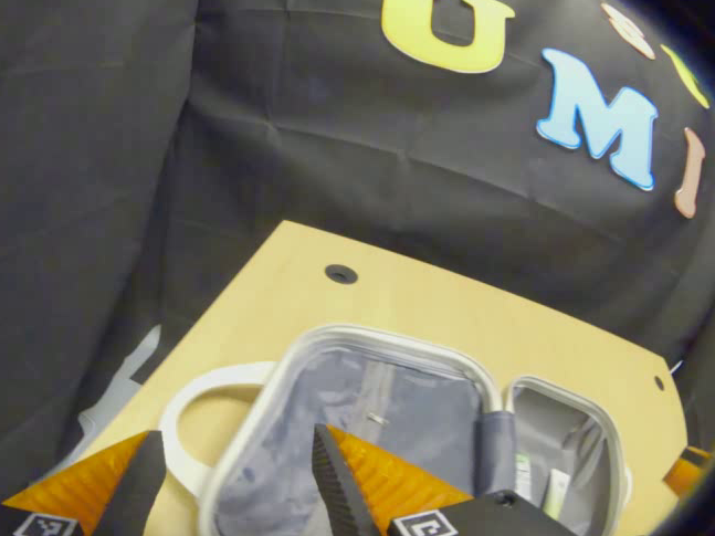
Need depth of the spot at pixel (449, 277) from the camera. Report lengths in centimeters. Around 81.1 centimeters.
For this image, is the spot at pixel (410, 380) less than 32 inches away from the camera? Yes
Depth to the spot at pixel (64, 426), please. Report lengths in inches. Around 26.6 inches.
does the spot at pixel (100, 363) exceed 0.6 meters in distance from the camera Yes
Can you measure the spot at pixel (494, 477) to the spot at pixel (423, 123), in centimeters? Estimated: 88.5 centimeters.
